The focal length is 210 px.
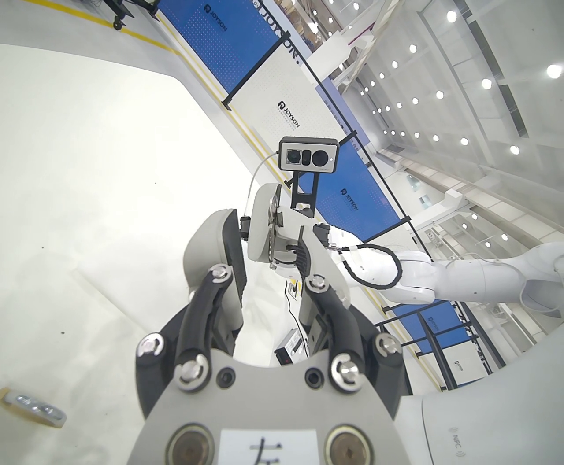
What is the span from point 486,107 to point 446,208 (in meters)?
2.36

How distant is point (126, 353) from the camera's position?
0.650 ft

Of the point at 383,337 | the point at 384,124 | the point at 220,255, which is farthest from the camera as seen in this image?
the point at 384,124

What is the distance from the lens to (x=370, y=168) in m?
2.77

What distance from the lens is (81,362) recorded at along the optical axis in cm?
16.7

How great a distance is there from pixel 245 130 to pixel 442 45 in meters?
5.29

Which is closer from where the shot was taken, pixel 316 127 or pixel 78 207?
pixel 78 207

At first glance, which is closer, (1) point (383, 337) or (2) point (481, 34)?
(1) point (383, 337)

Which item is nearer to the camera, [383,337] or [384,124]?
[383,337]

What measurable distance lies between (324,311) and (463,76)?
696.6 cm

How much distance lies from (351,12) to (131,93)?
297.97 inches

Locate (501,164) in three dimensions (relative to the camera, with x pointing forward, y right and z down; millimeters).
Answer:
(4504, 5288, -1571)

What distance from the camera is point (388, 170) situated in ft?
21.38

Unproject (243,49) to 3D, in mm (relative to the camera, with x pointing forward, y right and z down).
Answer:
(2425, -378, -2197)

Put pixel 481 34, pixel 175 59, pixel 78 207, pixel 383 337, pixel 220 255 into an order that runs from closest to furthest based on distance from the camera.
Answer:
pixel 383 337 → pixel 220 255 → pixel 78 207 → pixel 175 59 → pixel 481 34

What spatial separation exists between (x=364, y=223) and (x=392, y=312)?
191.2cm

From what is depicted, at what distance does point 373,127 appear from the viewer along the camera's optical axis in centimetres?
678.5

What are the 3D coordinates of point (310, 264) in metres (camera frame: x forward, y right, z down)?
(0.113, 0.019, 0.017)

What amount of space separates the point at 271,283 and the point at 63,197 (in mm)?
362

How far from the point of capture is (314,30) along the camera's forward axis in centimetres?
518.0

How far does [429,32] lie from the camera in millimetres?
4411

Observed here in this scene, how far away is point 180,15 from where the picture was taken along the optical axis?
7.779 ft

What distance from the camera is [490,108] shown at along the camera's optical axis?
413.9 centimetres
